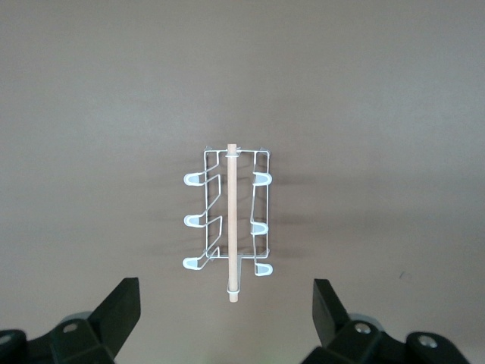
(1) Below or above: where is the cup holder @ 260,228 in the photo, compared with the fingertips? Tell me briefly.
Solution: The cup holder @ 260,228 appears above the fingertips in the photo.
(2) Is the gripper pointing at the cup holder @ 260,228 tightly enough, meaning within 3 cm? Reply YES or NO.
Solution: NO
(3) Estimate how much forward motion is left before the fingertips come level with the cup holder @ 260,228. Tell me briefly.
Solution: Approximately 30 cm.
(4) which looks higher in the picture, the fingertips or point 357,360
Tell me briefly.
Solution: In the picture, the fingertips appear higher than point 357,360.
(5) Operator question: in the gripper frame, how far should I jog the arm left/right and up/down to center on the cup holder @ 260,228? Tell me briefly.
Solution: Move 3 cm to the right and 3 cm down.
